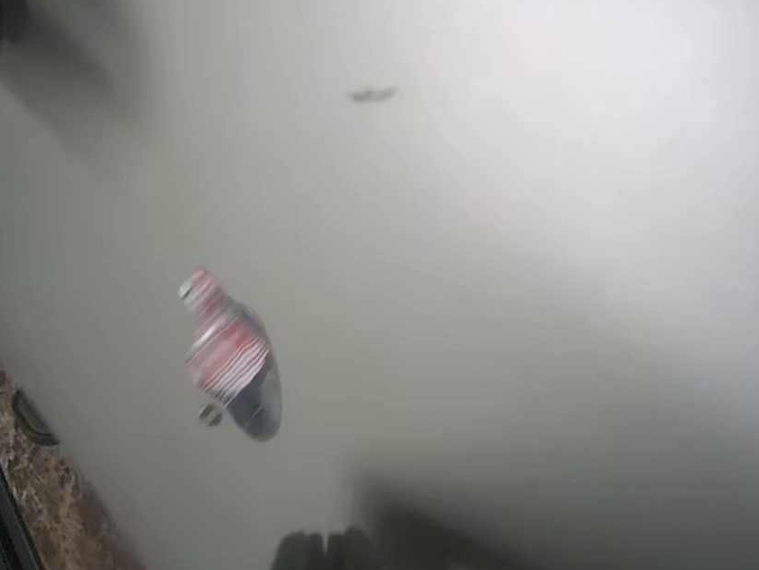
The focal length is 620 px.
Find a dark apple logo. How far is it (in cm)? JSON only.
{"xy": [233, 363], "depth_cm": 12.2}
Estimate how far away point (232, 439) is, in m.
0.128
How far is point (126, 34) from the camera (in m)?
0.117
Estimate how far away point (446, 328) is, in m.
0.084
